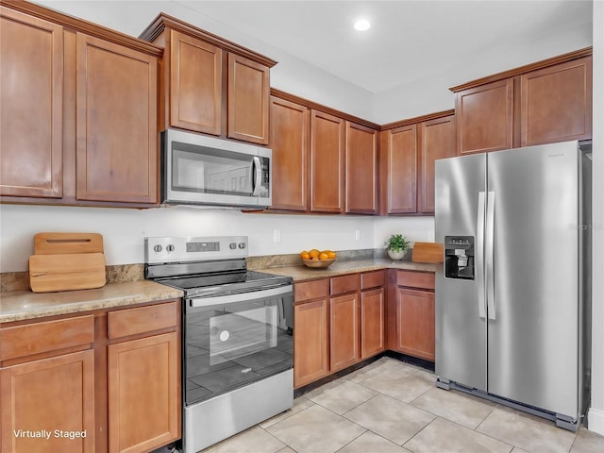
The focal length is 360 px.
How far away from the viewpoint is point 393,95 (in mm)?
4324

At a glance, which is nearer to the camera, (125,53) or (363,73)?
(125,53)

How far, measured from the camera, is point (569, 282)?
2.33 meters

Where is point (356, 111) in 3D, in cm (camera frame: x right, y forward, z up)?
(63, 424, 134)

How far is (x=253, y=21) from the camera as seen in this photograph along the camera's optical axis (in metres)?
2.93

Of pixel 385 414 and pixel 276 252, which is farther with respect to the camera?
pixel 276 252

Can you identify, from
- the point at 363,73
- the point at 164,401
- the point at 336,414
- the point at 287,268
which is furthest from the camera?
the point at 363,73

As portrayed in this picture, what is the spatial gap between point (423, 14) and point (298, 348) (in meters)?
2.73

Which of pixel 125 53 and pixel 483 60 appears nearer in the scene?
pixel 125 53

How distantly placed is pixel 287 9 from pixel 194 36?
2.78ft

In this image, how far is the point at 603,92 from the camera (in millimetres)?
2410

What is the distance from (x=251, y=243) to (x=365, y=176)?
57.4 inches

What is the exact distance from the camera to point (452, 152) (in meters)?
3.52

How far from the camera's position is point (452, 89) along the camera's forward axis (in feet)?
10.6

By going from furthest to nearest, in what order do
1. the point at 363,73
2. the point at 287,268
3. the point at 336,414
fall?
the point at 363,73 > the point at 287,268 > the point at 336,414

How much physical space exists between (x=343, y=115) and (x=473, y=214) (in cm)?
156

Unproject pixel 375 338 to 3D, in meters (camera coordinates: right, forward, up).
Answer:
(0.69, 3.42, -1.06)

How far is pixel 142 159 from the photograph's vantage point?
2.20 metres

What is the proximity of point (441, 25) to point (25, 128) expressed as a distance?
9.81ft

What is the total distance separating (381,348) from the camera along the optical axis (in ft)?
11.5

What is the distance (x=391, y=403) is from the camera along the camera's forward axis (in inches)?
106

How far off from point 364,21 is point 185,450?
10.6 ft

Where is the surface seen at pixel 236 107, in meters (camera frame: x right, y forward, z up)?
(-0.46, 2.55, 0.84)
